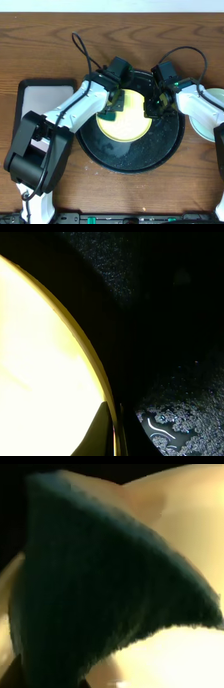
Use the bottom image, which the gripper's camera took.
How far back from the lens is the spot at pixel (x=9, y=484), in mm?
98 mm

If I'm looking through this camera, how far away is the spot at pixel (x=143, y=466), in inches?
4.2 in

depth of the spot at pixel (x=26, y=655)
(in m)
0.081 m

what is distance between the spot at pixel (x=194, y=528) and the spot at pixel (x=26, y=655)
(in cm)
7.3 cm

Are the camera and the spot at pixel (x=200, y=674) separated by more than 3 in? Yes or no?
Yes

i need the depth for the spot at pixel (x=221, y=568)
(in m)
0.122 m

